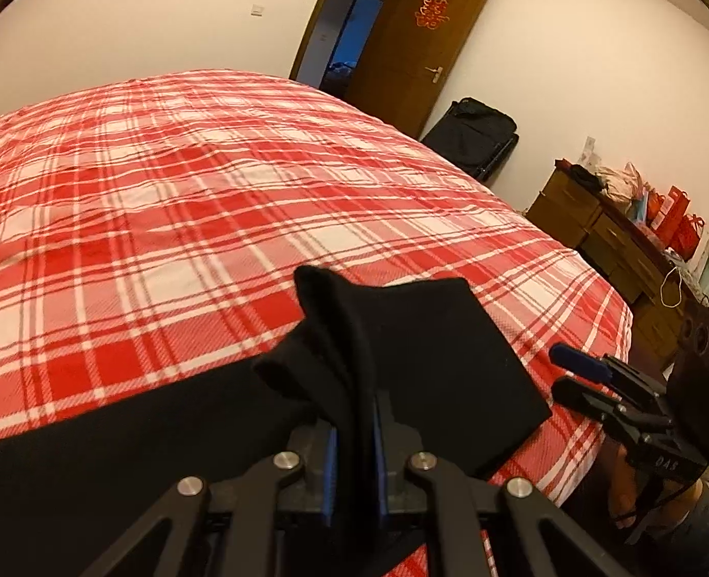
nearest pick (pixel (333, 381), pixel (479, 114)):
Pixel (333, 381).
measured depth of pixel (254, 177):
38.6 centimetres.
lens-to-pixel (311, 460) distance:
7.6 centimetres.
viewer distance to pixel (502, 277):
33.8 centimetres.
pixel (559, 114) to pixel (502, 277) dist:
215.6 centimetres.
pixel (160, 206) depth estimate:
28.9 centimetres.
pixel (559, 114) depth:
159.2 centimetres.
